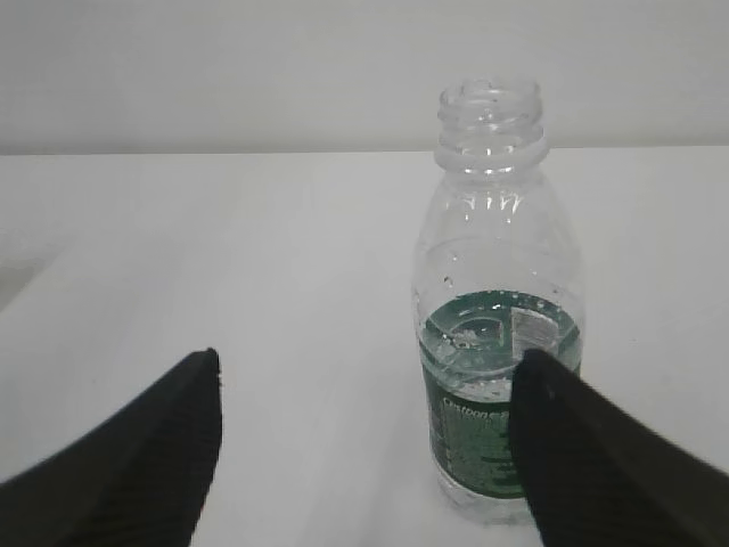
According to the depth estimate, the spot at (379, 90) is 51 cm from the camera.
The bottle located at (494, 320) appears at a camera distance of 18 cm.
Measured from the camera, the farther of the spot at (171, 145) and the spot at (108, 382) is the spot at (171, 145).
